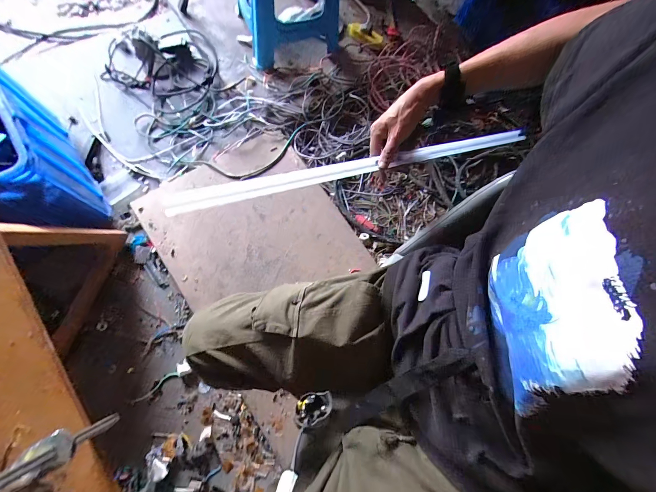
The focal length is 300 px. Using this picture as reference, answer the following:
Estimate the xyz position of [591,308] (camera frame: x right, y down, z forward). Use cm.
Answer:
(19.5, 4.6, 22.0)

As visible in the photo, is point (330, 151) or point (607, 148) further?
point (330, 151)

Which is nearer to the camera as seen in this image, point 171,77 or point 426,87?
point 426,87

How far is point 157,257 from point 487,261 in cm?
101.6

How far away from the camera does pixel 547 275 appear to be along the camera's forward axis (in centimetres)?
26.6

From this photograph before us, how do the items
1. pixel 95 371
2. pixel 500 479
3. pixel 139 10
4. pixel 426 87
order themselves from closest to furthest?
pixel 500 479 → pixel 426 87 → pixel 95 371 → pixel 139 10

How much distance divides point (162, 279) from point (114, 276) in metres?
0.153

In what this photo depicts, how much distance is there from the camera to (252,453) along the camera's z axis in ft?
2.964

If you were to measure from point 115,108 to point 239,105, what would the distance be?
0.491 meters

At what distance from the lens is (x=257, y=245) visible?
1044 millimetres

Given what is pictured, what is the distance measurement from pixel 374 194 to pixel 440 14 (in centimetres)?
120.9

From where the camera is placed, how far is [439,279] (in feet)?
1.437

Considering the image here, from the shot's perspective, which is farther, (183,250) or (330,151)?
(330,151)

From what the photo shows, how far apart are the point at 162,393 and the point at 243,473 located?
344 mm

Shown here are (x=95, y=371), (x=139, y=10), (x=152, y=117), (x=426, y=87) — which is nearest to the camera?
(x=426, y=87)

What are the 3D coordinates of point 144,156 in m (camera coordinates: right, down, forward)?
(-0.702, -0.342, 1.138)

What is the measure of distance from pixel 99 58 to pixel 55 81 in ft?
0.717

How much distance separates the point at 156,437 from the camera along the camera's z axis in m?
0.873

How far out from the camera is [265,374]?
0.482m

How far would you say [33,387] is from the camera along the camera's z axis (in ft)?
0.906

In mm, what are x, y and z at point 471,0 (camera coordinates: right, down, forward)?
(560, -960, 1161)

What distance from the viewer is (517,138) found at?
0.727 m

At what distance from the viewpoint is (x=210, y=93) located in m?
1.237
